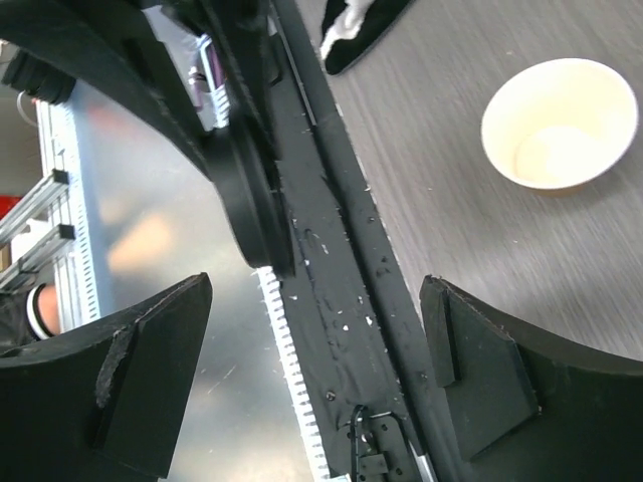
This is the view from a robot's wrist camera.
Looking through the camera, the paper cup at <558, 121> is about 12.5 inches away.
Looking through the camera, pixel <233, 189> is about 6.4 inches away.
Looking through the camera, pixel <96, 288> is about 26.0 inches away.
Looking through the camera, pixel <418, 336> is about 15.5 inches away.
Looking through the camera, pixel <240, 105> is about 6.2 inches away.
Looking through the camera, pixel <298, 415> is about 17.0 inches away.
